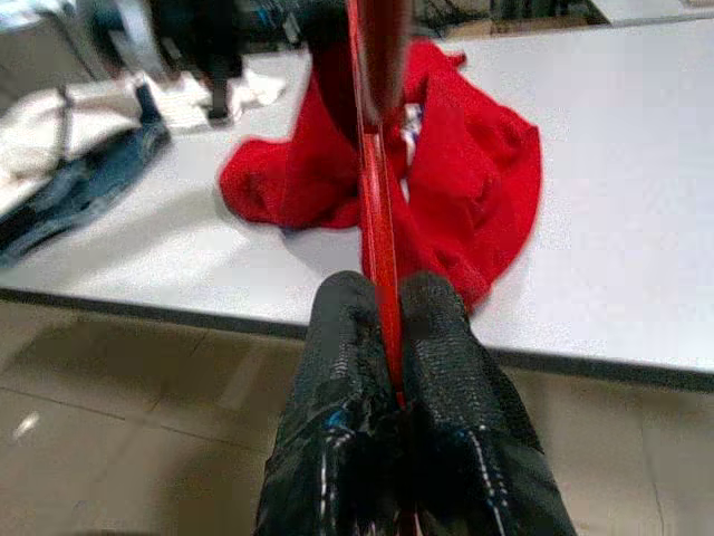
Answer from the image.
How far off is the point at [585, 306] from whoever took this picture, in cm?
about 26.5 cm

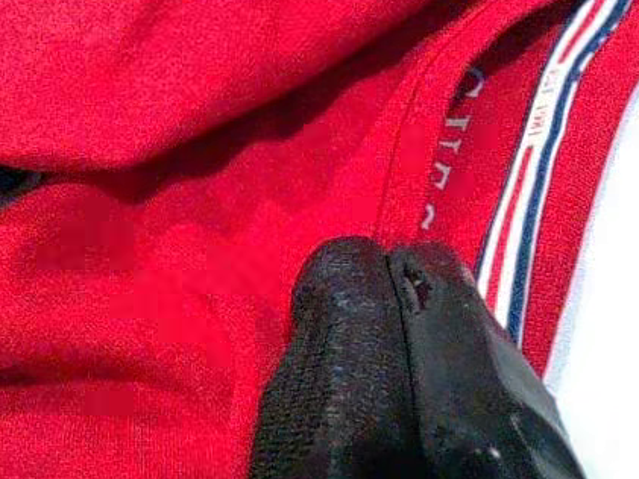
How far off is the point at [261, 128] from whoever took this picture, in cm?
about 13.0 cm

